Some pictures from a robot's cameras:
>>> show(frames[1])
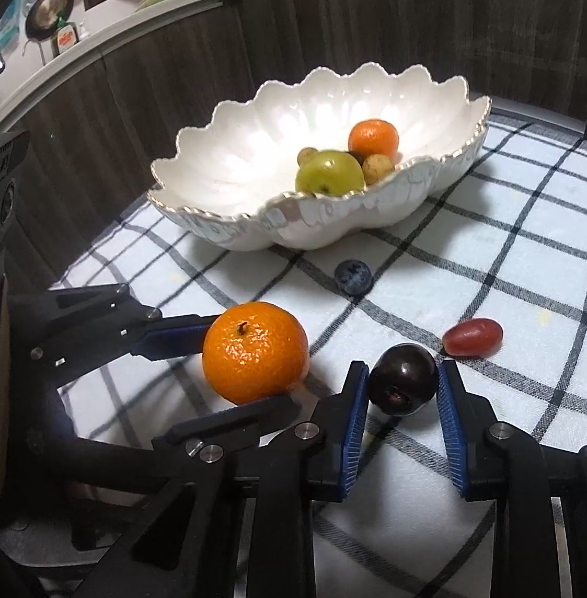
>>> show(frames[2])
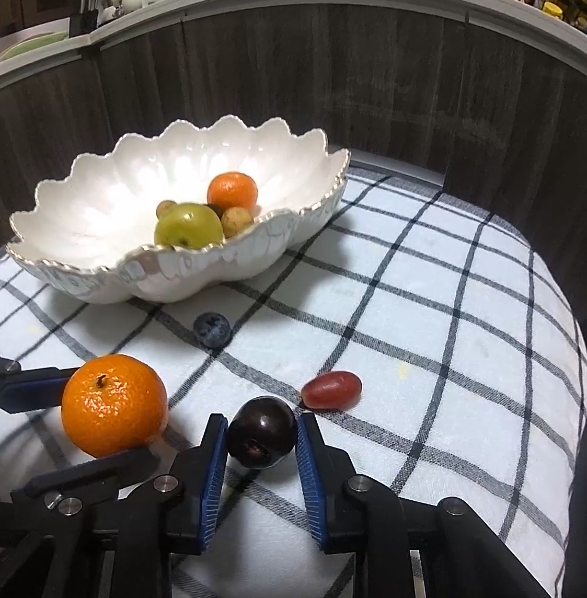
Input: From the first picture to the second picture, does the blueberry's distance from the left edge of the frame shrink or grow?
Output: Shrink
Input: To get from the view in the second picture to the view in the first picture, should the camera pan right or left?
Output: Left
